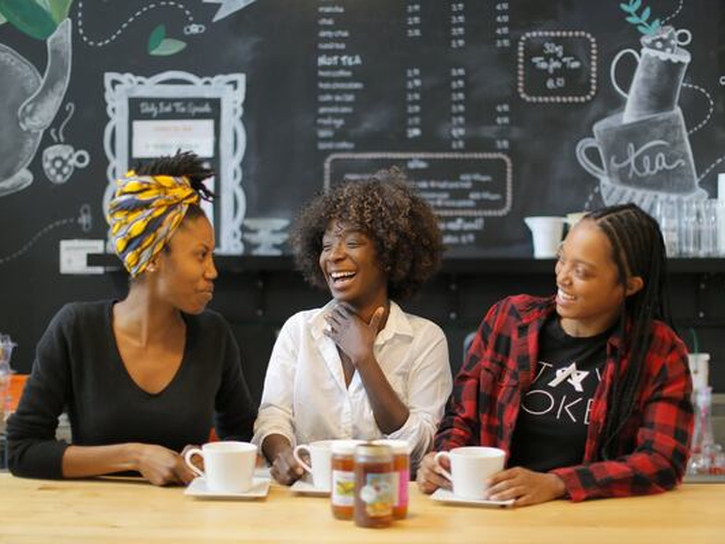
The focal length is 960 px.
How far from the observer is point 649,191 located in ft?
13.2

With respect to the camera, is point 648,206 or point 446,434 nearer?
point 446,434

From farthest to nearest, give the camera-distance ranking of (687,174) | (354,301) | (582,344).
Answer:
(687,174) → (354,301) → (582,344)

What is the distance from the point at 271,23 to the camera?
407 cm

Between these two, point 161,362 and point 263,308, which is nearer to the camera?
point 161,362

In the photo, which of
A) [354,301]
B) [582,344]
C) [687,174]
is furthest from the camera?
[687,174]

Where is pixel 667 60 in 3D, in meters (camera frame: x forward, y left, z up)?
(4.02, -1.27, 0.88)

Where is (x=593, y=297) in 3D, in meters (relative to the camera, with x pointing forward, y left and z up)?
(1.90, -0.46, -0.05)

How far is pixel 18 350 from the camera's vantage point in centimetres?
412

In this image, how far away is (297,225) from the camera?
2.57 meters

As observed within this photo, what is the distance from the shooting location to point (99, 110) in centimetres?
411

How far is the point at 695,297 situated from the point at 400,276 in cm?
207

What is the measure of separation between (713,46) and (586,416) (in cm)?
266

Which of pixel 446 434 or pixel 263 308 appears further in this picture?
pixel 263 308

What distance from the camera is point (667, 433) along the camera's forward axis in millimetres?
1766

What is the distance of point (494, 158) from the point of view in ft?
13.2

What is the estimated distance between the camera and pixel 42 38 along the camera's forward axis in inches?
162

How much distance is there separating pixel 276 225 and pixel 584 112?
1371mm

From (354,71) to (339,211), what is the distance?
5.95 feet

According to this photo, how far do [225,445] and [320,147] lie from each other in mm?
2528

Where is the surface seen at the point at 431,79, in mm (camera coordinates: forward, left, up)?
(4035, -291, 807)

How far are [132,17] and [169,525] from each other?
122 inches

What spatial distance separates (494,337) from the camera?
2.04 m
